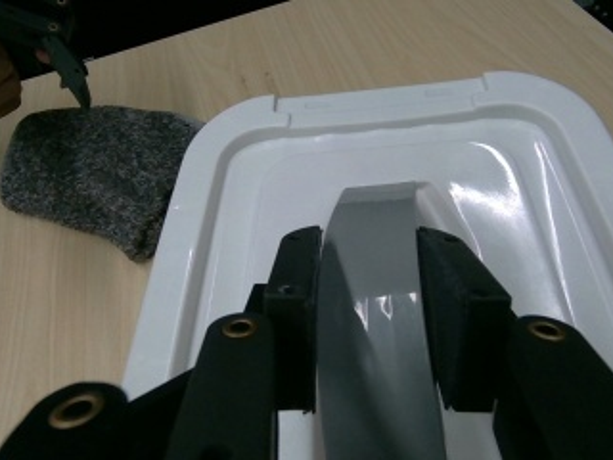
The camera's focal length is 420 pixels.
The camera is separated from the point at (366, 401) by 0.078 metres.
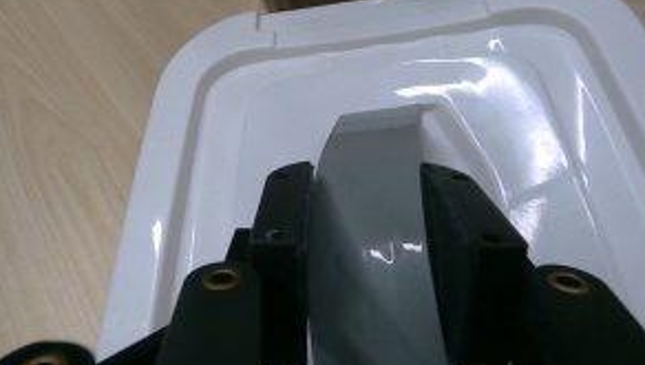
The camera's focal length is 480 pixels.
The camera is separated from the point at (96, 25) by 0.289 metres.
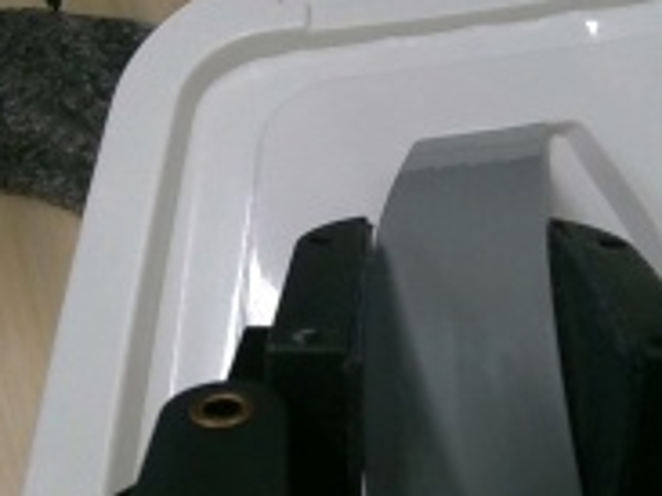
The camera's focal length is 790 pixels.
The camera is separated from the point at (320, 367) by 0.073 metres.
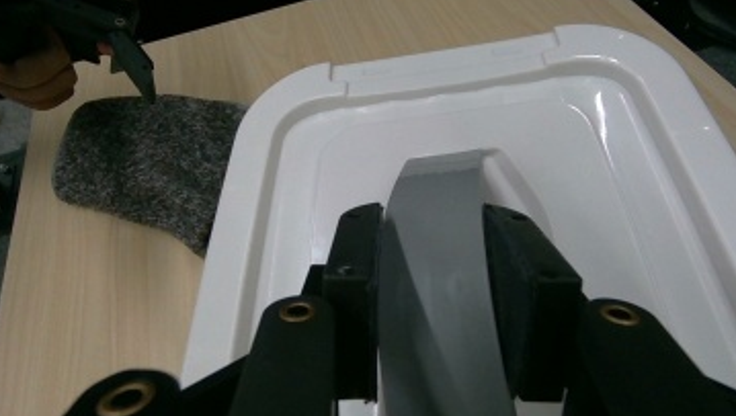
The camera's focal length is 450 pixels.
The camera is separated from the point at (87, 132) by 0.357 metres.
